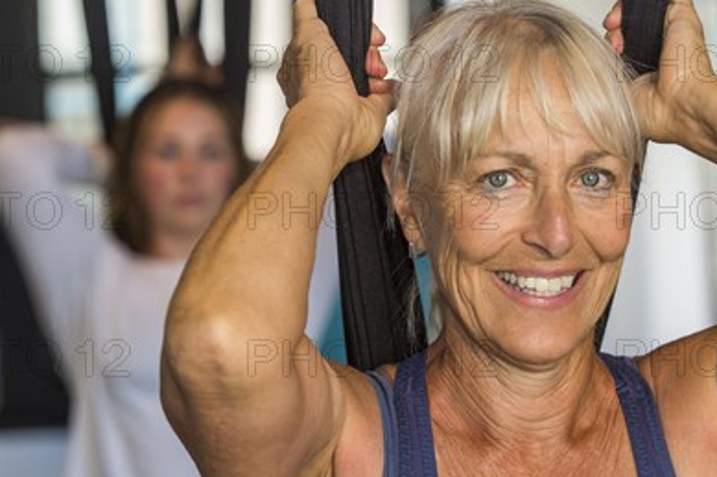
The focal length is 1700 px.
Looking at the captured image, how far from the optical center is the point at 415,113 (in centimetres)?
164

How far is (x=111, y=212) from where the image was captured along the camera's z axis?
314 cm

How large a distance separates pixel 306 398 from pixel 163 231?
161 centimetres

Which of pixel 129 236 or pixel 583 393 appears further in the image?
pixel 129 236

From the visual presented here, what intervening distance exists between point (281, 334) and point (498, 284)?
10.0 inches

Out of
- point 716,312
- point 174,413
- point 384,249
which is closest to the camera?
point 174,413

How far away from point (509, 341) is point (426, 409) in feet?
0.35

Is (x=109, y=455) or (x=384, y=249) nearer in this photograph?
(x=384, y=249)

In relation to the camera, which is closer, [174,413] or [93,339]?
[174,413]

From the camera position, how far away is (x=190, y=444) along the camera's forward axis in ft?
4.81

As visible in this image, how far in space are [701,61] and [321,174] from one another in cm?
42

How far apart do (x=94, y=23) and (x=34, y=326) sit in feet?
11.1

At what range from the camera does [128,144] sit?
3.12 meters

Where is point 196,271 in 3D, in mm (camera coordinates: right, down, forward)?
(-136, 28, 1435)

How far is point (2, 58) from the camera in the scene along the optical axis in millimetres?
5769

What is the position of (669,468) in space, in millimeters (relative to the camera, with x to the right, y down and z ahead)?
(293, 217, 1587)

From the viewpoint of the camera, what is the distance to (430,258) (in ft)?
5.55

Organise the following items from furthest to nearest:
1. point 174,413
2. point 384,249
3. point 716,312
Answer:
1. point 716,312
2. point 384,249
3. point 174,413

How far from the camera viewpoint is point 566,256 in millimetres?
1553

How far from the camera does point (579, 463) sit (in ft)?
5.36

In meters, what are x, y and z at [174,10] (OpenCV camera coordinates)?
(-0.32, -0.40, 2.97)

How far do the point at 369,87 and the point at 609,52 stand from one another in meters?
0.24

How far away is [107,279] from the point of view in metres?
3.01
